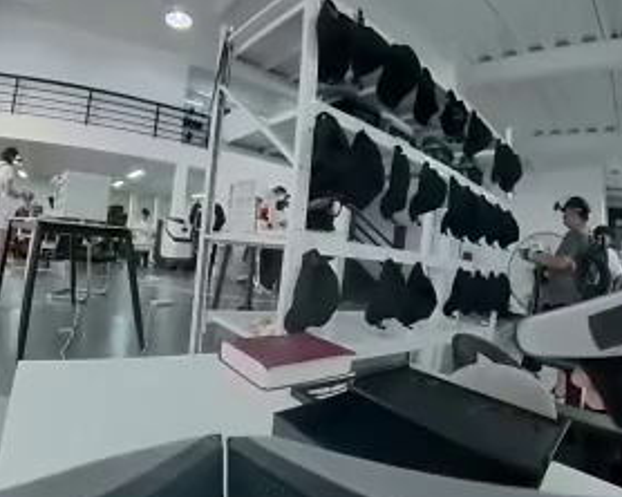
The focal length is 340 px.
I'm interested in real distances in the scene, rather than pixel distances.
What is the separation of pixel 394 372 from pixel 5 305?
287.2cm

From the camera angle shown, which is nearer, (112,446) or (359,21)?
(112,446)

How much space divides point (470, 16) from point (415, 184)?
6.526 ft

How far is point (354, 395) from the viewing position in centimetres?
40.9

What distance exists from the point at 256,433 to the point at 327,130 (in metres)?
0.839

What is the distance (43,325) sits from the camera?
1741 mm

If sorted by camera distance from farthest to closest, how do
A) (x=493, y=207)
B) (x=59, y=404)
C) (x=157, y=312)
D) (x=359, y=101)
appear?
(x=157, y=312)
(x=493, y=207)
(x=359, y=101)
(x=59, y=404)

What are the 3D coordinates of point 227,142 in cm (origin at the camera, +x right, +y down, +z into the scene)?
(-34.8, -46.8, 140.7)

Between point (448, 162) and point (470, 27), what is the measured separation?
1.486m

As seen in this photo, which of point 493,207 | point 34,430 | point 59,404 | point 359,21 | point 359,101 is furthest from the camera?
point 493,207

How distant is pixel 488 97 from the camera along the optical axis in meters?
3.437

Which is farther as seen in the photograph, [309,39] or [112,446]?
[309,39]

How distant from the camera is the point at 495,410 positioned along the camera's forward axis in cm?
37.6

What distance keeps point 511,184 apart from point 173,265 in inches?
187.52

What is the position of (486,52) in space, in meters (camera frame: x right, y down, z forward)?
(1.639, -1.732, 2.824)

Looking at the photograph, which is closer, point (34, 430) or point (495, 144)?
point (34, 430)

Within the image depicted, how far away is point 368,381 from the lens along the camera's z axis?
16.92 inches

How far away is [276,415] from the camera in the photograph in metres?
0.335

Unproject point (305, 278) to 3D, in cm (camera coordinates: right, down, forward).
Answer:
(-1.4, 8.5, 96.3)

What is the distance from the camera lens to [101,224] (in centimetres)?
153.6

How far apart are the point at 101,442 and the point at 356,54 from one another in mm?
1221

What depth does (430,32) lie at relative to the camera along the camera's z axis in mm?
2498

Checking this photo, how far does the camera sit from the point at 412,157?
4.476 feet
